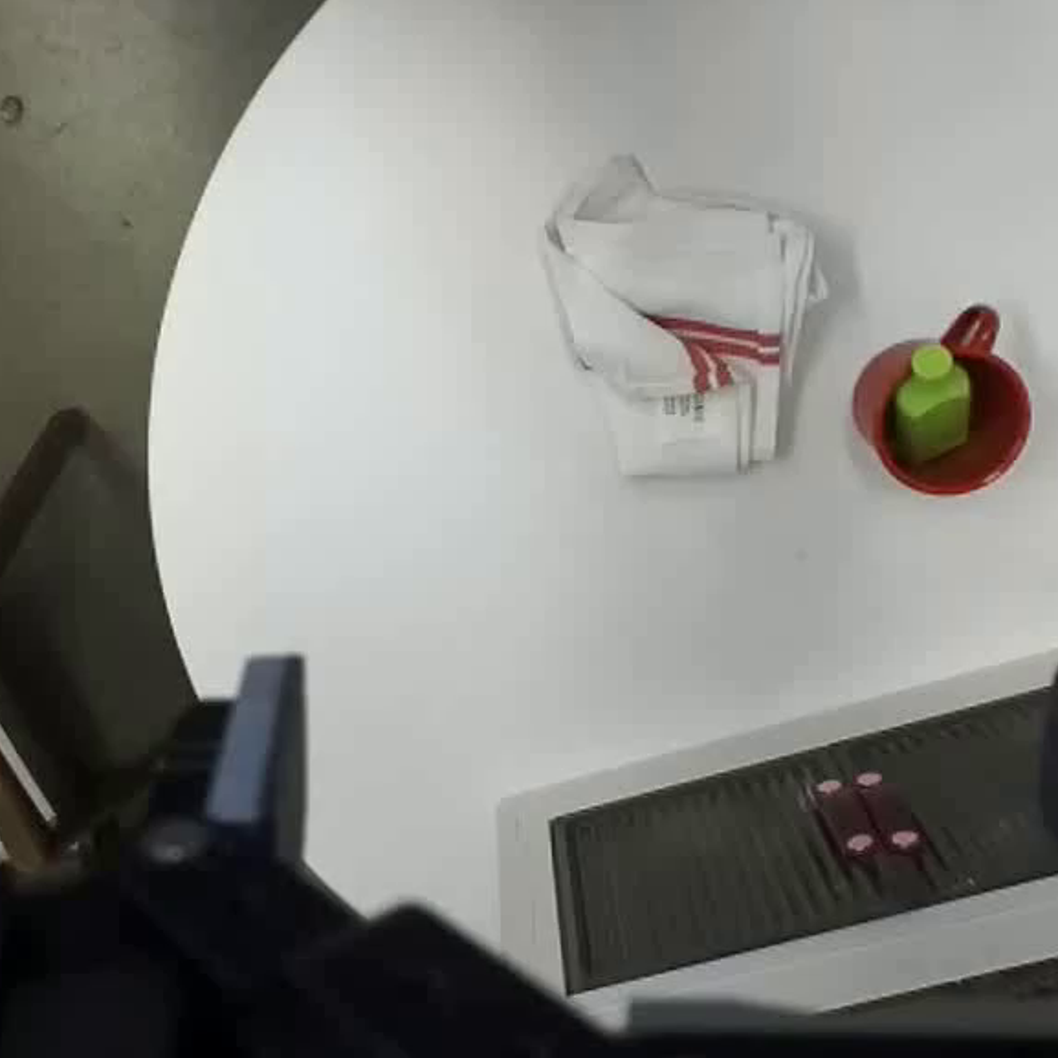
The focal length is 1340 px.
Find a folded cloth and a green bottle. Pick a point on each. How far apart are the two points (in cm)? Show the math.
Folded cloth: pixel (690, 286), depth ≈ 86.5 cm
Green bottle: pixel (930, 418), depth ≈ 87.7 cm
Offset in the image plane ≈ 18.0 cm
Depth offset = 87.7 - 86.5 = 1.2 cm
Total distance = √(offset in the image plane² + depth offset²) = √(18.0² + 1.2²) = 18.0 cm
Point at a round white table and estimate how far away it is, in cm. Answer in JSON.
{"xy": [413, 363], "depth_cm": 95.1}
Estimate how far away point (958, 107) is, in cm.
86.5
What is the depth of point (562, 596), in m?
0.996
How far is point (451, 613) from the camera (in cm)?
100.6
